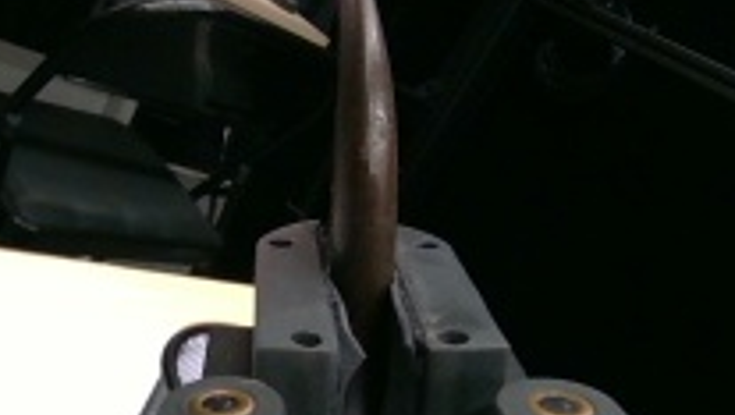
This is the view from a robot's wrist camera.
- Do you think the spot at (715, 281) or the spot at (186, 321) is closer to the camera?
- the spot at (186, 321)
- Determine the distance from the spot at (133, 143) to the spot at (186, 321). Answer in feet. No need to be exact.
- approximately 3 ft
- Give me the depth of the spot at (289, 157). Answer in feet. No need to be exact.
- approximately 5 ft
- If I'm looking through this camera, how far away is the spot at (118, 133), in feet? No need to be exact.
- approximately 4 ft
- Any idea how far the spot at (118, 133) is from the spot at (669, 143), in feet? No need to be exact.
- approximately 3 ft
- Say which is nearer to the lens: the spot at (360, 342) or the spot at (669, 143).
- the spot at (360, 342)
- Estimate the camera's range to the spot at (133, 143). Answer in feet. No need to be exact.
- approximately 4 ft
